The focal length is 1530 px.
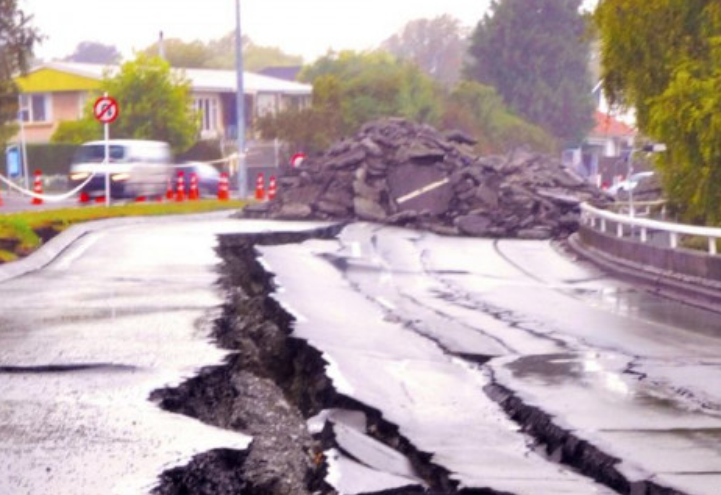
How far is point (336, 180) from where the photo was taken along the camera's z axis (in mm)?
39676

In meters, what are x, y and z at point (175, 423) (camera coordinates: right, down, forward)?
(-1.07, 1.02, 8.83)

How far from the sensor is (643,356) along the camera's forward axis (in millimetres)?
13137

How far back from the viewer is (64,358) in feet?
37.8

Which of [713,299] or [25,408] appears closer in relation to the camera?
[25,408]

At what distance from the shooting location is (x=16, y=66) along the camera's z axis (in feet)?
172

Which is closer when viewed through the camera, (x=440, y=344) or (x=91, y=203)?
(x=440, y=344)

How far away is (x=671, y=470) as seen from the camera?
7.98 meters

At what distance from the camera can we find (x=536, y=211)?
37504 millimetres

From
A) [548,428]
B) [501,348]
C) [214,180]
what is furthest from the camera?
[214,180]

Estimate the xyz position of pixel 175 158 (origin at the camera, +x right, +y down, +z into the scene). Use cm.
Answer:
(-809, -389, 6665)

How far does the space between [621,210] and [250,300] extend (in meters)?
18.1

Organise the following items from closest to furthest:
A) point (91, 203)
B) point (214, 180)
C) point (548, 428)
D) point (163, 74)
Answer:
point (548, 428) → point (91, 203) → point (214, 180) → point (163, 74)

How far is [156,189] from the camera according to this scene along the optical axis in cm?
4720

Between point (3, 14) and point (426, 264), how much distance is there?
30813 mm

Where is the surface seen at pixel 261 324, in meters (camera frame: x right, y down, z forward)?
(-1.00, 0.77, 15.32)

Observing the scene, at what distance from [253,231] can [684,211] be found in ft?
26.4

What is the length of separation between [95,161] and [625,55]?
81.5 feet

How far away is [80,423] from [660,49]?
54.1ft

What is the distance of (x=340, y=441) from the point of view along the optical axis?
895 cm

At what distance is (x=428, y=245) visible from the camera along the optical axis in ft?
98.6

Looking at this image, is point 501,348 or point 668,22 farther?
point 668,22

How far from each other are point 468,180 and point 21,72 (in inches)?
842
